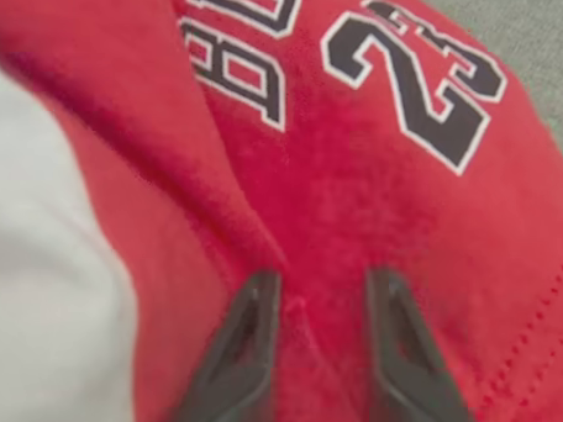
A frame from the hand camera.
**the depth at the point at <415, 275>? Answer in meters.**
Around 0.092 m.

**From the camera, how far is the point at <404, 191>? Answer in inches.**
Around 3.7 in.

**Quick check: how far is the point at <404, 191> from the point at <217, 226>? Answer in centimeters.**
Around 3.0 cm.

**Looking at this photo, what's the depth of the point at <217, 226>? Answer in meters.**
Around 0.097 m.

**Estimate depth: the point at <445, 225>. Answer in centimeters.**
Around 9.2 cm.

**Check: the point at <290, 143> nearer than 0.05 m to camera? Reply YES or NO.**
NO.

